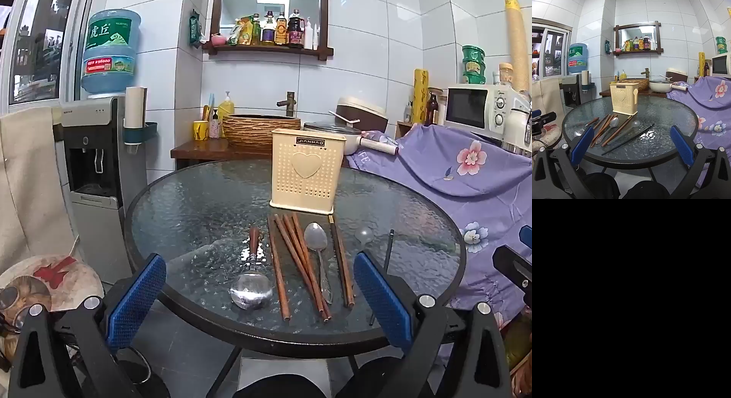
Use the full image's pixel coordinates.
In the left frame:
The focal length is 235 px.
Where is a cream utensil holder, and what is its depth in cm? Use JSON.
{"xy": [305, 171], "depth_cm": 44.3}
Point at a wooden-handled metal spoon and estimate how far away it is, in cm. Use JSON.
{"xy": [251, 284], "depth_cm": 25.5}
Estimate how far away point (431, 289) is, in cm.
24.2
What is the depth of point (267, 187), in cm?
61.0
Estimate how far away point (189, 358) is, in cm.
71.1
